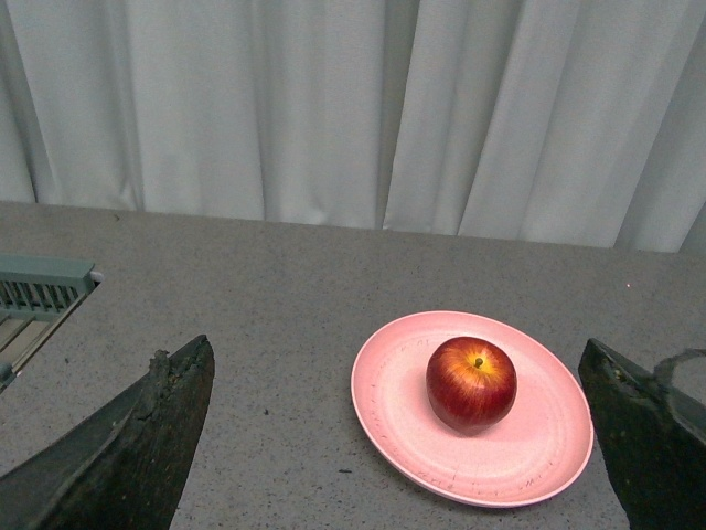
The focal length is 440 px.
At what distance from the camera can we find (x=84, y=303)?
0.538 m

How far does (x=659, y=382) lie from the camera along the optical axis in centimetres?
8.2

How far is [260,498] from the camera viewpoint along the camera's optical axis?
0.347 m

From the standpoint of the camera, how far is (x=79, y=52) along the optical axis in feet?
2.006

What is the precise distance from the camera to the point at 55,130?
66.5 centimetres

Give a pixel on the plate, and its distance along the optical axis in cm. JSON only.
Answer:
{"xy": [386, 399], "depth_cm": 42.8}

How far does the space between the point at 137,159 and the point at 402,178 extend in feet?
1.382

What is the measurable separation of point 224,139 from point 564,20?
1.605 ft

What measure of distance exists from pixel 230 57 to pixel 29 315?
1.454 ft

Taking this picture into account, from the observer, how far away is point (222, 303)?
1.801ft

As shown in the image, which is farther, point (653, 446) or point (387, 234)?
point (387, 234)

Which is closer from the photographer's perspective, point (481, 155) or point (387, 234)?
point (481, 155)

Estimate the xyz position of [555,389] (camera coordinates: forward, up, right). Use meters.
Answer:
(0.443, -0.119, 0.206)

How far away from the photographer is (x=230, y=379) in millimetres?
447

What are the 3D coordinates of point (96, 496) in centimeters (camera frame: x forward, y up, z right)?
(6.2, -3.2, -3.6)

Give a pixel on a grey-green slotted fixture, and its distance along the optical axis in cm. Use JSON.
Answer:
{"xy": [39, 292], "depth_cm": 58.2}

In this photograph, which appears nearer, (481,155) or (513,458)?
(513,458)

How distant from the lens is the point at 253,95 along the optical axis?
62.8cm

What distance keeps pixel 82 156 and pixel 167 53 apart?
230mm
